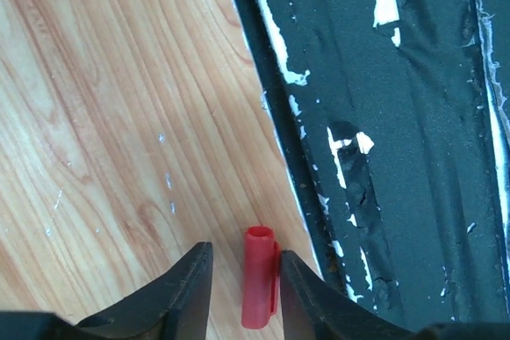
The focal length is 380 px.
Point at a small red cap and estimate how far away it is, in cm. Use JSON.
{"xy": [258, 278], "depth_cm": 14.6}
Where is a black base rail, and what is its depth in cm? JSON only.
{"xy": [412, 151], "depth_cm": 13.3}
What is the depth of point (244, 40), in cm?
12.3
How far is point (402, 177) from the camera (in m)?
0.137
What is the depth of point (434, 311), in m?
0.158
